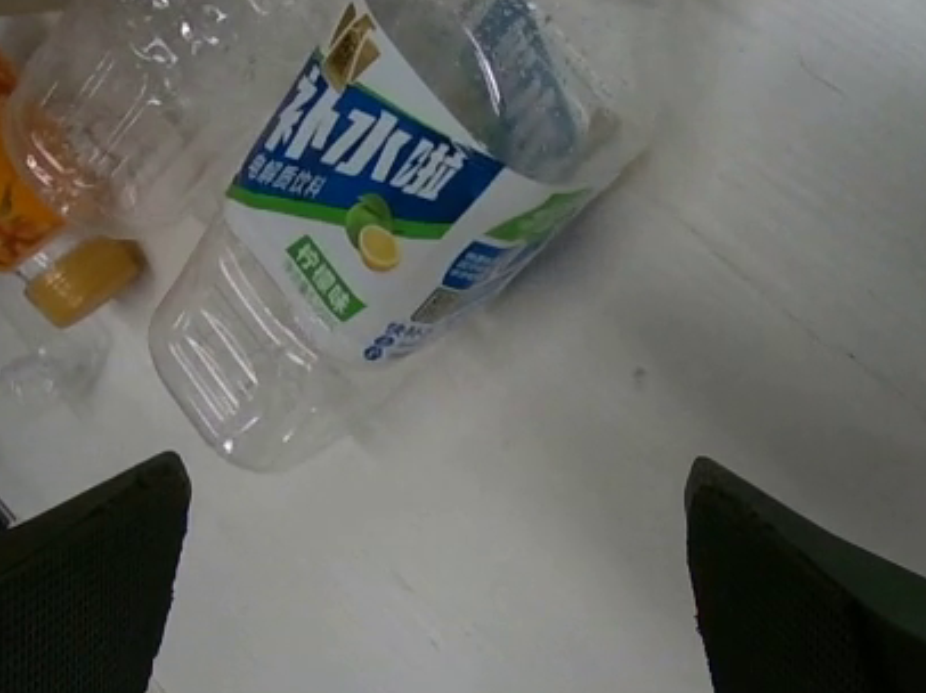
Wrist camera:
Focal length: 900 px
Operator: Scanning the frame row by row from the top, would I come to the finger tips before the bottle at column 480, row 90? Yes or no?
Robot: No.
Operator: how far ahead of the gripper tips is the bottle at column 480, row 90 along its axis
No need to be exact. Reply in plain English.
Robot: Looking down the gripper's axis, the fingertips are behind the bottle at column 480, row 90 by 3 inches.
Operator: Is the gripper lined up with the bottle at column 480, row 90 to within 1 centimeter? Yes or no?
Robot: no
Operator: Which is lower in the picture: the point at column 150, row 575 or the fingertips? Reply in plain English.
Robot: In the picture, the point at column 150, row 575 appears lower than the fingertips.
